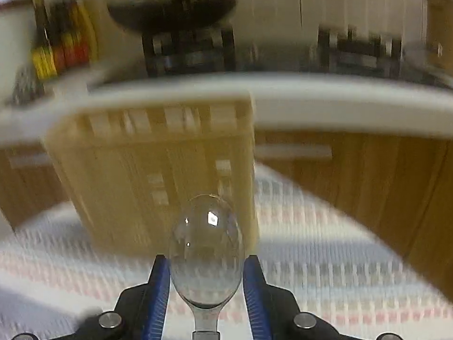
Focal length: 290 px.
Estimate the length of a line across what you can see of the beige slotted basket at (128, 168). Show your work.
True span ≈ 15.3 cm
Opposite edges: (147, 104), (153, 255)
Span in the image = √((153 − 147)² + (255 − 104)²) = 151 px
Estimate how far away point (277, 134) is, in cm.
41.4
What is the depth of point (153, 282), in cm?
10.2
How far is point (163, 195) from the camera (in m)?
0.246
